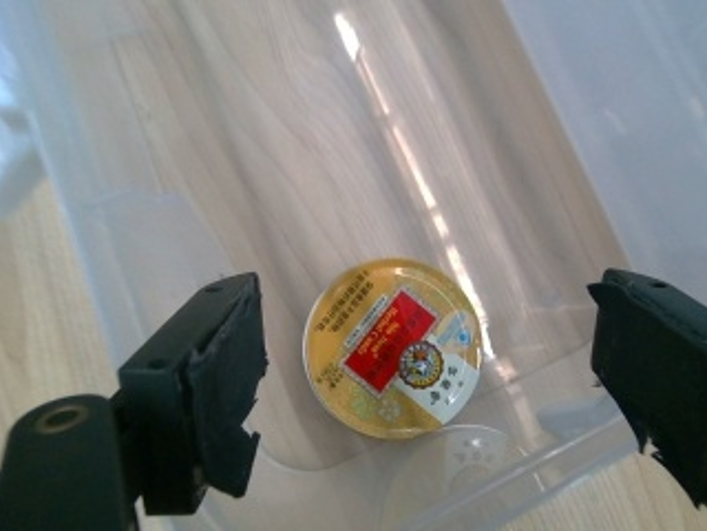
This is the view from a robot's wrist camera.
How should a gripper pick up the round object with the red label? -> Grip it gently by its opposite sides and lift it straight up.
Next, the distance between the spot at pixel (x=440, y=235) and the small round gold tin at (x=392, y=350). -> 0.064 m
Estimate the distance from the camera to the small round gold tin at (x=392, y=350). -> 0.184 m
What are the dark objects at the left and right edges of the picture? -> black gripper jaws
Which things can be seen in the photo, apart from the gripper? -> a round gold tin, a clear plastic bin, a wood-grain surface
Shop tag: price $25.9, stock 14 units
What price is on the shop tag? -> $25.9
